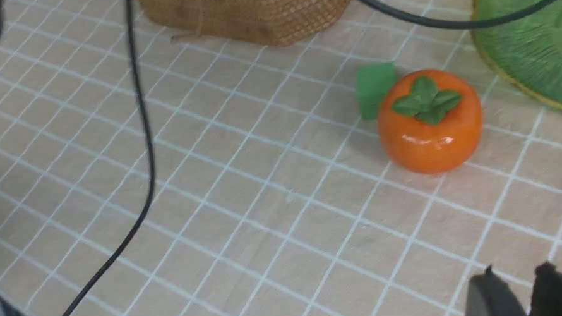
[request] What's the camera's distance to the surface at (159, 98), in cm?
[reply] Around 64.2cm.
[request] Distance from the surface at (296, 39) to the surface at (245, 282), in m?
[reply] Around 0.274m.
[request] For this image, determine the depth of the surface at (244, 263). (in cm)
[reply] Around 49.0cm.
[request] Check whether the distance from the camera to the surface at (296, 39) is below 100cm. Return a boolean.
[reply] True
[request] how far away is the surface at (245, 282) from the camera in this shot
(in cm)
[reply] Around 48.0cm.
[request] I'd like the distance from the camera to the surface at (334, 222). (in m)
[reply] Around 0.487m.
